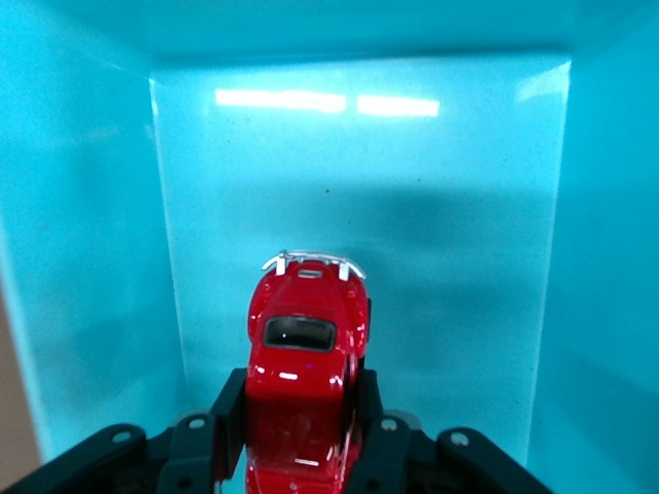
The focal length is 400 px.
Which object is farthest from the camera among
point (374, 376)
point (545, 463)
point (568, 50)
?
point (545, 463)

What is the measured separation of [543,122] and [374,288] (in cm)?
12.6

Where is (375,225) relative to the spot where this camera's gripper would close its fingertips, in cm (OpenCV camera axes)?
(3.5, -7.3, 6.1)

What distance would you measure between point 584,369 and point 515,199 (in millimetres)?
91

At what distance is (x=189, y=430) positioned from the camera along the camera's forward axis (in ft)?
0.371

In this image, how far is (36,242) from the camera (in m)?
0.152

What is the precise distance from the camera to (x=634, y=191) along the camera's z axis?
0.507ft

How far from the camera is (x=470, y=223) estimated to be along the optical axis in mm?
220

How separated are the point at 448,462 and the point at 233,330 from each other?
0.172 metres

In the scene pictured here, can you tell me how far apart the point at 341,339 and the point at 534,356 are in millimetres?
156

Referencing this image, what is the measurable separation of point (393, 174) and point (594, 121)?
0.312 ft

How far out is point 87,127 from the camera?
0.571 ft

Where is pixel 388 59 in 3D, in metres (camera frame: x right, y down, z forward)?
(0.029, -0.097, 0.203)

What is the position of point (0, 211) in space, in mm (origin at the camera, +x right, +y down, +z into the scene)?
(-115, -13, 137)

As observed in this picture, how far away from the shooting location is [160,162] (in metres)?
0.227

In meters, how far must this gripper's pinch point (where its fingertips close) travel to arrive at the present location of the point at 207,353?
0.114

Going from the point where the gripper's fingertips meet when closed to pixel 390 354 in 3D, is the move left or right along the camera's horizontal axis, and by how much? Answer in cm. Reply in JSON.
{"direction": "right", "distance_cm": 4.6}

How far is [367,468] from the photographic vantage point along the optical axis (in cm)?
9.1

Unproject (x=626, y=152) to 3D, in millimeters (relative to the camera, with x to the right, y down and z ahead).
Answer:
(119, -39, 159)

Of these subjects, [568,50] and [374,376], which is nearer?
[374,376]

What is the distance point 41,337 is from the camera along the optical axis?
15.5cm

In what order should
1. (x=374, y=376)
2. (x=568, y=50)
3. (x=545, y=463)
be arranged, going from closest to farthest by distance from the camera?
(x=374, y=376) < (x=568, y=50) < (x=545, y=463)

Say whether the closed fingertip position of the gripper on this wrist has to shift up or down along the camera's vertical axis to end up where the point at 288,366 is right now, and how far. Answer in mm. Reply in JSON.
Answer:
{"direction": "up", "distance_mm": 22}

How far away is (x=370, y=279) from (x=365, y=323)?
0.286 ft

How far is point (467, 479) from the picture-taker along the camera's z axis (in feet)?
0.316

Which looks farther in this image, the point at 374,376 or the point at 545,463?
the point at 545,463

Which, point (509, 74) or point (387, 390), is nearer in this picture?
point (509, 74)
